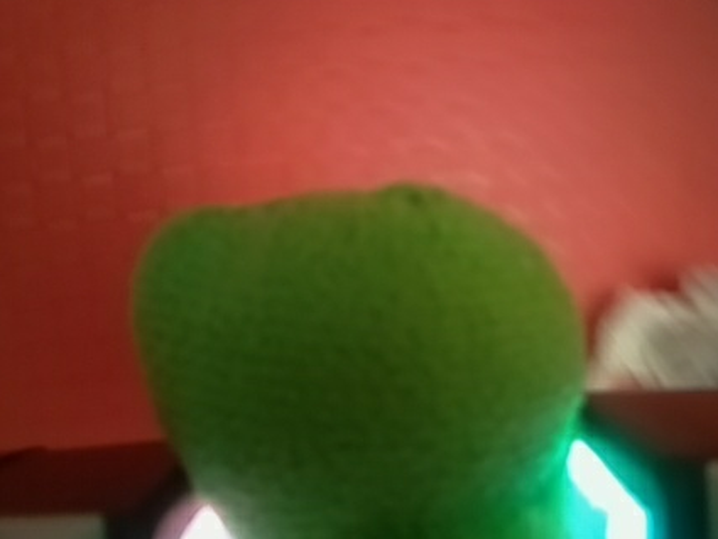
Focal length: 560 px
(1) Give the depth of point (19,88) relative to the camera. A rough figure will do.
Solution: The image puts point (19,88) at a depth of 12cm.
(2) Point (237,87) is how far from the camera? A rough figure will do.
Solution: Relative to the camera, point (237,87) sits at a depth of 12cm.
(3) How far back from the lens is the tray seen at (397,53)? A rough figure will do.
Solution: The range from the camera to the tray seen at (397,53) is 12cm.
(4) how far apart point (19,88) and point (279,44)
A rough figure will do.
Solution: A string stretched from point (19,88) to point (279,44) would measure 5cm.
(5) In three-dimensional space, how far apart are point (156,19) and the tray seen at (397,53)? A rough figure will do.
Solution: Going straight from point (156,19) to the tray seen at (397,53) covers 5cm.
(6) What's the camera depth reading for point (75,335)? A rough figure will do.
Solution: From the lens, point (75,335) is about 12cm away.
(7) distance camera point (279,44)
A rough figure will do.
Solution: The estimated depth of point (279,44) from the camera is 12cm.
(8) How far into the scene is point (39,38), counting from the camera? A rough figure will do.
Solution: Measured from the camera, point (39,38) is 12cm away.
